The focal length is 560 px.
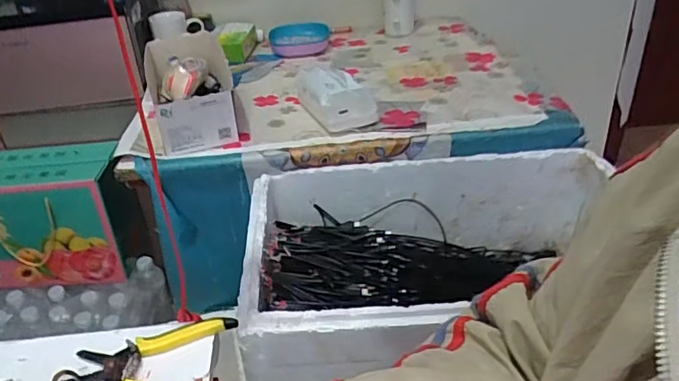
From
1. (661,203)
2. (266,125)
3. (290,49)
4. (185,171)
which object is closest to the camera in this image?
(661,203)

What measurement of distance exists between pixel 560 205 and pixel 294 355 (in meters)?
0.525

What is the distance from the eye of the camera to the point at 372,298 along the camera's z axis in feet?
2.131

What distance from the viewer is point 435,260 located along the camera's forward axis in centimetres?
70.5

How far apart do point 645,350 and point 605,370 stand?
21mm

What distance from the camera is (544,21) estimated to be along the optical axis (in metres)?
1.432

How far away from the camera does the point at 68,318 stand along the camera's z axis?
98.8cm

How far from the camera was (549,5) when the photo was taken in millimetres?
1412

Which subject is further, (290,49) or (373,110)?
(290,49)

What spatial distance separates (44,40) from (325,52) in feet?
1.848

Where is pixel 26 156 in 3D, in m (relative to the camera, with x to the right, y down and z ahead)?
(-0.606, -0.066, 1.023)

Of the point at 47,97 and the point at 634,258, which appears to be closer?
the point at 634,258

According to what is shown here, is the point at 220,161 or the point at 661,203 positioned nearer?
the point at 661,203

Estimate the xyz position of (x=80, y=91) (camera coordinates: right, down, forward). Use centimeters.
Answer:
(-49.2, -18.8, 101.3)

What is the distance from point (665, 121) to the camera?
1.886 metres

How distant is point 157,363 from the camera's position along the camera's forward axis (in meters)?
0.535

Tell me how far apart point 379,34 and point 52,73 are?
0.707 metres

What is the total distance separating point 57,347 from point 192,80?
510 millimetres

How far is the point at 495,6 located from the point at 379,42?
0.338m

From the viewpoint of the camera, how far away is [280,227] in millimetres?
786

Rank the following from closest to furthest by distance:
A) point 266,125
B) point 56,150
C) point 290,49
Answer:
point 266,125 → point 56,150 → point 290,49

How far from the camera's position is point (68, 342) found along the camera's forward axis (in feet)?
1.795

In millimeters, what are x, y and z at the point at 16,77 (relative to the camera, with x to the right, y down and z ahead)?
(-599, -209, 975)
